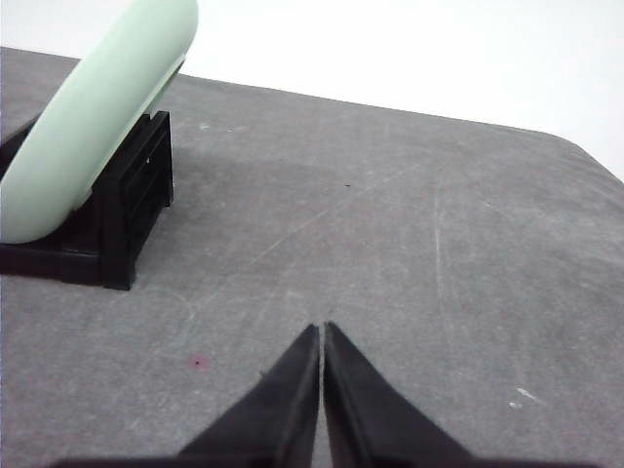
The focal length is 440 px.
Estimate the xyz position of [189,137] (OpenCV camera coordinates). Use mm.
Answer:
(-144, -105, 488)

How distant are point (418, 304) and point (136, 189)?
20.6 cm

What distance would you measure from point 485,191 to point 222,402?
376mm

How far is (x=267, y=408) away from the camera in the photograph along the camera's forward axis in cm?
7.9

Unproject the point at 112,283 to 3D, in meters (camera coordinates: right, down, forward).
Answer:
(-0.132, 0.032, 0.281)

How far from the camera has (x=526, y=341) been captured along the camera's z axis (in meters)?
0.300

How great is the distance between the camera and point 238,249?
1.102ft

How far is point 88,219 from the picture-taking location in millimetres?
269

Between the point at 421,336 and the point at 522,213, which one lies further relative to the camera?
the point at 522,213

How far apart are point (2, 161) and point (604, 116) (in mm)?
768

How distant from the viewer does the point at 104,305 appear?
270mm

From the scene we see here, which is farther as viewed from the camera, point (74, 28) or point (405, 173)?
point (74, 28)

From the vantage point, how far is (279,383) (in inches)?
3.46

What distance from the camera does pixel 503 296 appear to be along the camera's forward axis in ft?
1.109

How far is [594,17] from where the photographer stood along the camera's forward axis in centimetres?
61.0

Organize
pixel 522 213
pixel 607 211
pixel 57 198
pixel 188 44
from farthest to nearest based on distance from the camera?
pixel 607 211 > pixel 522 213 > pixel 188 44 > pixel 57 198

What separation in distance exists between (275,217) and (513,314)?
0.663 ft

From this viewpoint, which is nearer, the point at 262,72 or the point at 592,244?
the point at 592,244

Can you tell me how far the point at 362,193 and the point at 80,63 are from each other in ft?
0.961

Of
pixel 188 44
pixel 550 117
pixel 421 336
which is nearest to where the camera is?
pixel 188 44

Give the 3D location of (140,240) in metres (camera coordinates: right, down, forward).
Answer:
(-0.124, 0.005, 0.307)

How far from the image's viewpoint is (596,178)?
22.82 inches

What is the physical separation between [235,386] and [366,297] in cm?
11.4
